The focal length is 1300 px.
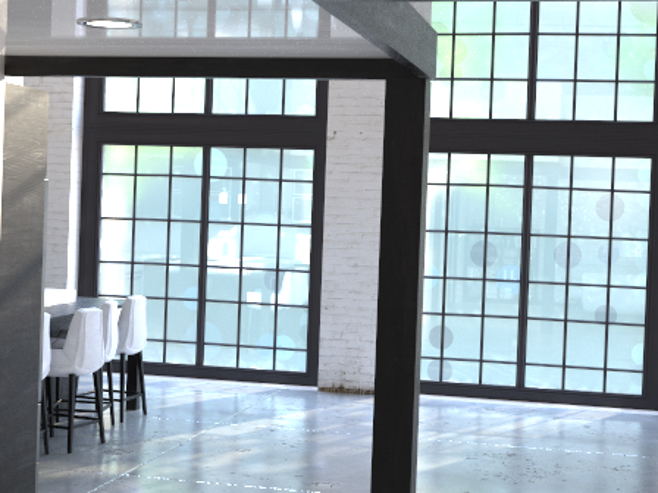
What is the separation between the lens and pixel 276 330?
12223 millimetres

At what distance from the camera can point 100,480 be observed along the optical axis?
7727 mm

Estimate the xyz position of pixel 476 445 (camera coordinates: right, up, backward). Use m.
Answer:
(1.06, -1.43, -9.41)

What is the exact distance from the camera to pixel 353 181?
38.4ft

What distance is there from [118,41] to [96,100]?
7.71 meters

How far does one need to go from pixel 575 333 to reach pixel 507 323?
23.5 inches

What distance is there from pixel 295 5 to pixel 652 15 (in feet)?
26.9

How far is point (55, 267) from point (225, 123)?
213 cm

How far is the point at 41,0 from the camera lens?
3947 millimetres

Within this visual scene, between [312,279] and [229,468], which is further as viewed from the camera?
[312,279]

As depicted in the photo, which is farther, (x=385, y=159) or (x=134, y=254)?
(x=134, y=254)

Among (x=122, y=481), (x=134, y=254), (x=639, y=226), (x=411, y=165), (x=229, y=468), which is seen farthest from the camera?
(x=134, y=254)

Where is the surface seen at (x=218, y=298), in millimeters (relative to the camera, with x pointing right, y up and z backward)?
(-1054, -494, -12336)

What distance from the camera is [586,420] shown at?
1076 centimetres

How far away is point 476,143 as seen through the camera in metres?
11.7

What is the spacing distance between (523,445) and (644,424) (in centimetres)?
163

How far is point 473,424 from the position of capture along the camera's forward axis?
33.8 feet

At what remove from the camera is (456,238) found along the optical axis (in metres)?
11.9

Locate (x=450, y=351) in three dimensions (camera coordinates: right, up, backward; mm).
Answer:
(1096, -952, -11889)

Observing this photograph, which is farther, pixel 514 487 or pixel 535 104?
pixel 535 104

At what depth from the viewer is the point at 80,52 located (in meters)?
5.33

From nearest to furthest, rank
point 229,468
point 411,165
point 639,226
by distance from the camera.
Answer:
point 411,165 < point 229,468 < point 639,226

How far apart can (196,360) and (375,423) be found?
7.41 m
